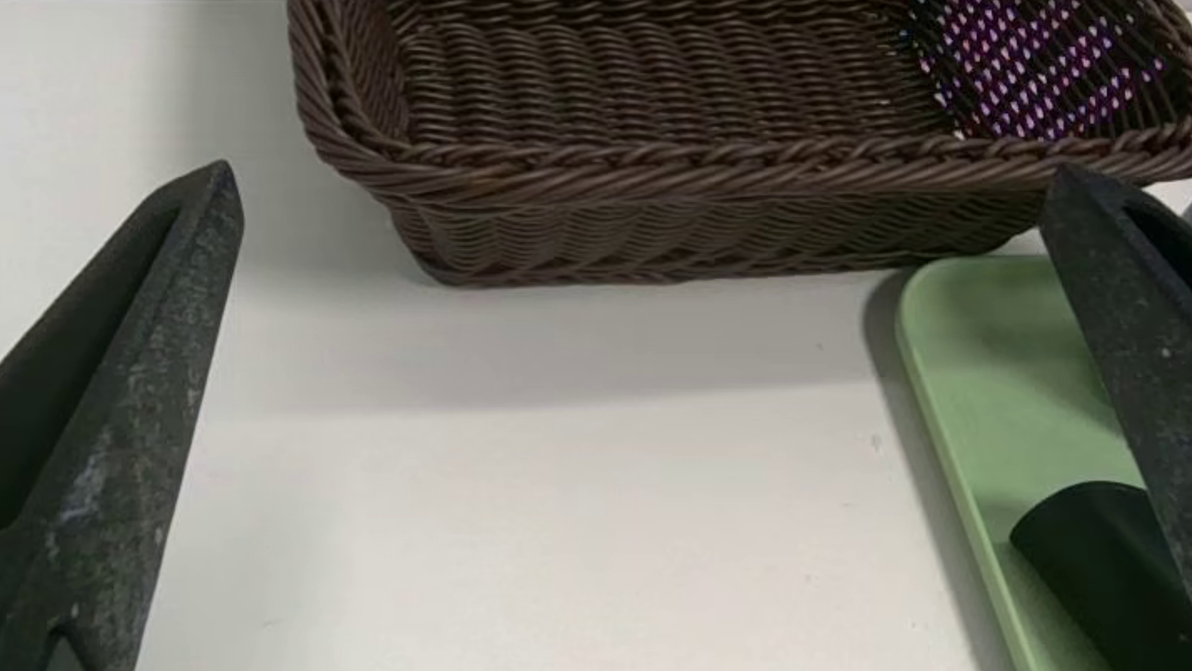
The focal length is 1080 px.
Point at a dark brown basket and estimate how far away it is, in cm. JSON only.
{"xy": [728, 32], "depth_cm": 47.5}
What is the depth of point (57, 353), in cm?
8.6
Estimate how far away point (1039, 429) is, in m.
0.370
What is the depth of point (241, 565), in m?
0.315
